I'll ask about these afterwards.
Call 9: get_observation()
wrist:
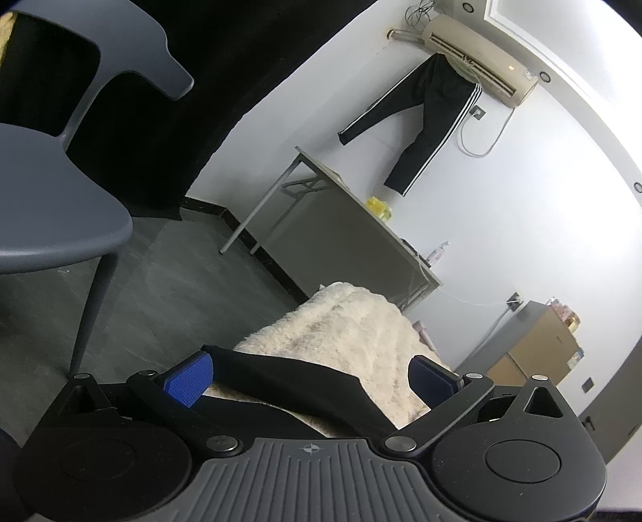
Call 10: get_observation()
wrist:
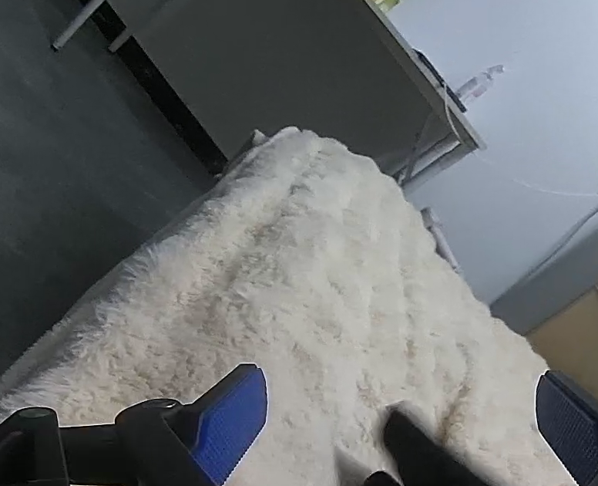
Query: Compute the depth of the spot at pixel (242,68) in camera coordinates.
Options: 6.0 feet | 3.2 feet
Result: 6.0 feet
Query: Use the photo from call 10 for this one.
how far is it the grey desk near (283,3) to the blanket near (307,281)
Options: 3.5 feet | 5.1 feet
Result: 5.1 feet
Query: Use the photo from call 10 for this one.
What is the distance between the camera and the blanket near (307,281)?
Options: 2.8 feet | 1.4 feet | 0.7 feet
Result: 1.4 feet
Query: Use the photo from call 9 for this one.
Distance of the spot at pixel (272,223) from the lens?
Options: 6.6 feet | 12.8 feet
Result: 6.6 feet
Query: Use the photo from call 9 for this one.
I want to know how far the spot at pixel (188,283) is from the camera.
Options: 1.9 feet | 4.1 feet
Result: 4.1 feet
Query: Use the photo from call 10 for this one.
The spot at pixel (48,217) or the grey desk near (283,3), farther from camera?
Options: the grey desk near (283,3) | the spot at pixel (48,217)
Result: the grey desk near (283,3)
